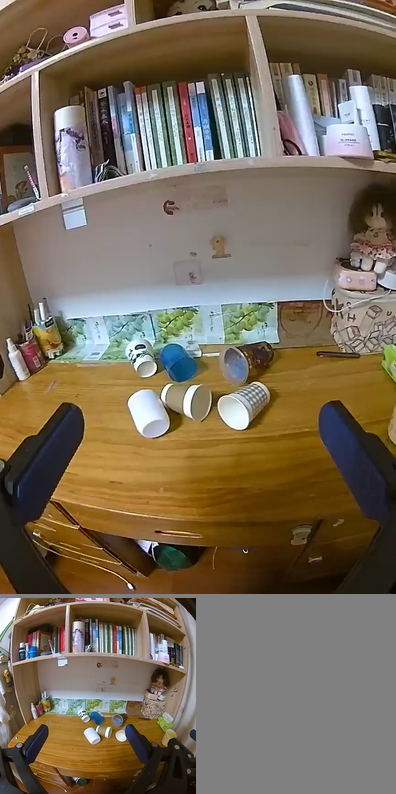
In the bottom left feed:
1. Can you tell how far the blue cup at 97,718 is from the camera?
61.4cm
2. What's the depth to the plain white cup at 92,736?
45.7cm
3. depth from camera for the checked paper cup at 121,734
47.3cm
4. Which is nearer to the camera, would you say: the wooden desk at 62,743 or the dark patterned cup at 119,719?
the wooden desk
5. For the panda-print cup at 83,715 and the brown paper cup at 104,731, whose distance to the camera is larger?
the panda-print cup
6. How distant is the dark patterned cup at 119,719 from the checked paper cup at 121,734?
13.4cm
